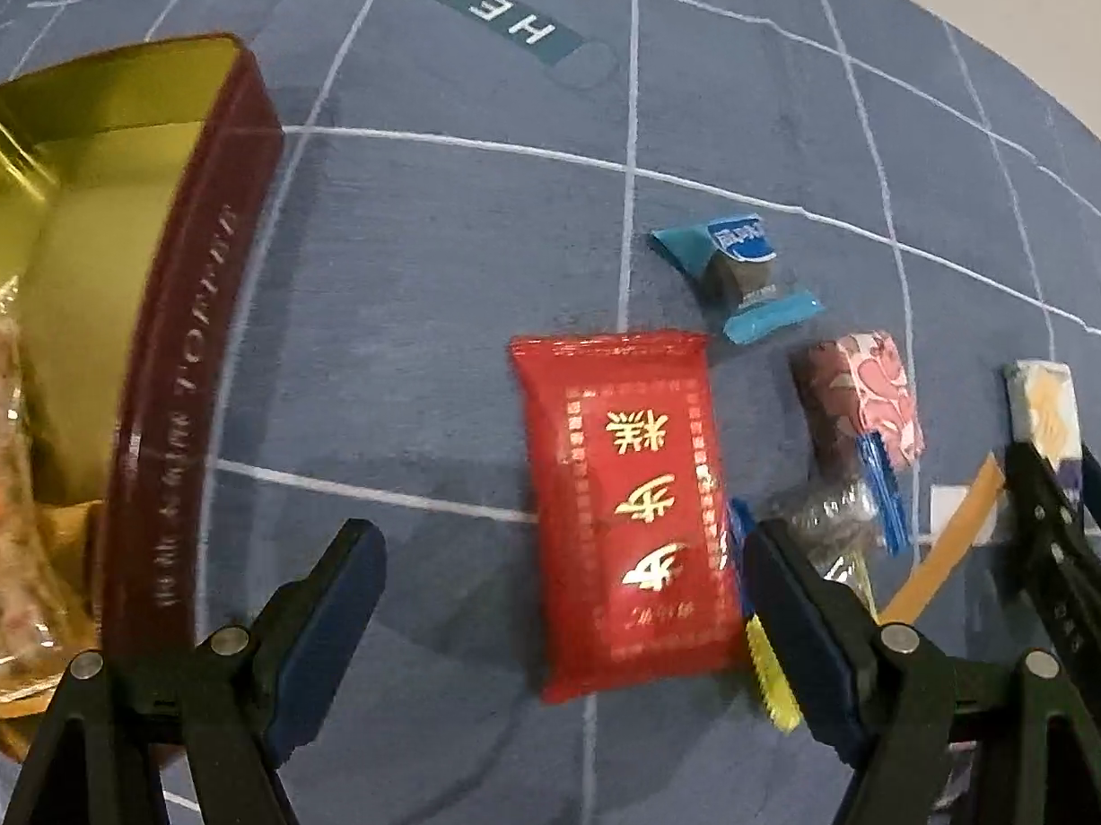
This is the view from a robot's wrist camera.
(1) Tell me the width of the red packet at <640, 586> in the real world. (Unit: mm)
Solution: ~54 mm
